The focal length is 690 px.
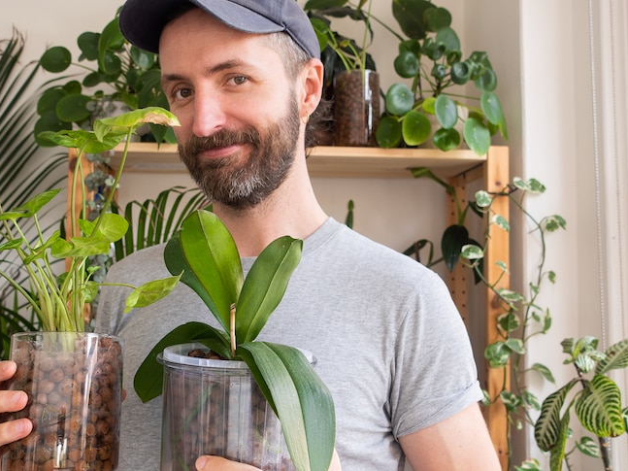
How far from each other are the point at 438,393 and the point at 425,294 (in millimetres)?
133

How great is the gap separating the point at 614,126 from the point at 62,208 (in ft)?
4.88

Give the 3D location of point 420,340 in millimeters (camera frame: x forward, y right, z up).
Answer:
(892, 138, -136)

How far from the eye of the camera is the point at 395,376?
35.4 inches

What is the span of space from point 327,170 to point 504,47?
57 cm

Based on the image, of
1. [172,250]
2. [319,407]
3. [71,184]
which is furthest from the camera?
[71,184]

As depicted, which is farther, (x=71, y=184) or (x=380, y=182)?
(x=380, y=182)

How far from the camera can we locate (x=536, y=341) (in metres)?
1.65

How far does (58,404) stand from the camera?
0.60m

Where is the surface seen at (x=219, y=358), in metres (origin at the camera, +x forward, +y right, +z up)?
(0.63, -0.09, -0.11)

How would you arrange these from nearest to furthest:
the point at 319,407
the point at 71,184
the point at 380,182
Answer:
1. the point at 319,407
2. the point at 71,184
3. the point at 380,182

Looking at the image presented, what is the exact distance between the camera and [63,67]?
5.83ft

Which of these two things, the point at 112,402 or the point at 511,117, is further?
the point at 511,117

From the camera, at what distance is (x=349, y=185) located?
80.0 inches

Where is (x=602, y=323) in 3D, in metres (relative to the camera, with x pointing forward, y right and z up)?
(1.53, 0.63, -0.19)

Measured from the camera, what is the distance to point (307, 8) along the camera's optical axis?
1.80 metres

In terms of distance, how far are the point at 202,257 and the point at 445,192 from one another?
1.50 metres

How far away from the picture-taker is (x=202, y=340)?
0.66 meters

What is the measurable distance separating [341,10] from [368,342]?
1238mm

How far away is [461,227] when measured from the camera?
1850 mm

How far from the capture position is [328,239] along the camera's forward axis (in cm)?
100

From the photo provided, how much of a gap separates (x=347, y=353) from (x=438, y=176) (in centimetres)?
121
